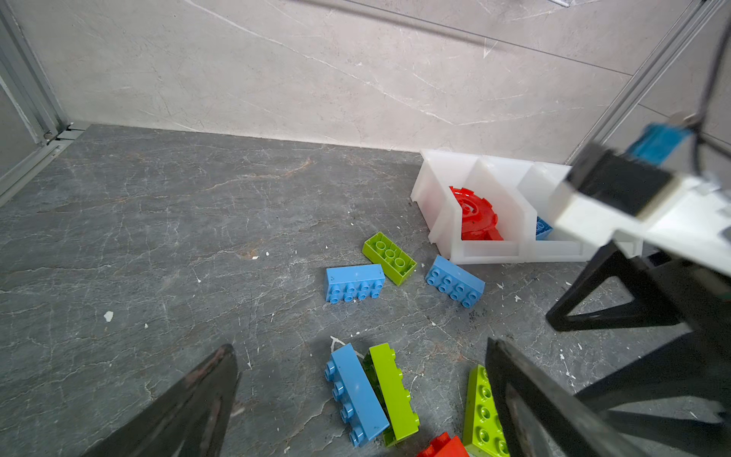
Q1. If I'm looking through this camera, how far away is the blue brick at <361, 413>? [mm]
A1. It's about 193 millimetres away.

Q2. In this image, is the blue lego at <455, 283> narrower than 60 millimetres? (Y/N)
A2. Y

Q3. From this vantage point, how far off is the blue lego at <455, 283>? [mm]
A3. 311 millimetres, roughly.

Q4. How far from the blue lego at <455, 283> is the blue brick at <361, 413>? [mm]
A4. Estimated: 175 millimetres.

